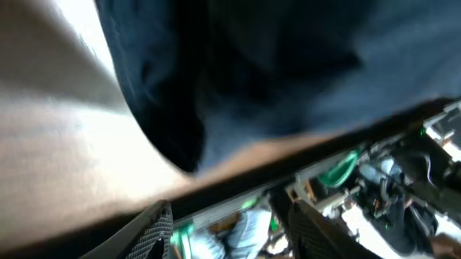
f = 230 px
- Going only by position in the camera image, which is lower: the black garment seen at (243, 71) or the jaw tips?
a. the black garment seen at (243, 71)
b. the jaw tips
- b
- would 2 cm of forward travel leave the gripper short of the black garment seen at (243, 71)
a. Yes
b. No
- a
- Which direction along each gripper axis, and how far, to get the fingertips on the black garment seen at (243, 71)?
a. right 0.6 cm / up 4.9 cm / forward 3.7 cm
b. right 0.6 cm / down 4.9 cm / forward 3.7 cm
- a
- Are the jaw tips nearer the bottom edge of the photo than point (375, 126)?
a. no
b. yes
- b
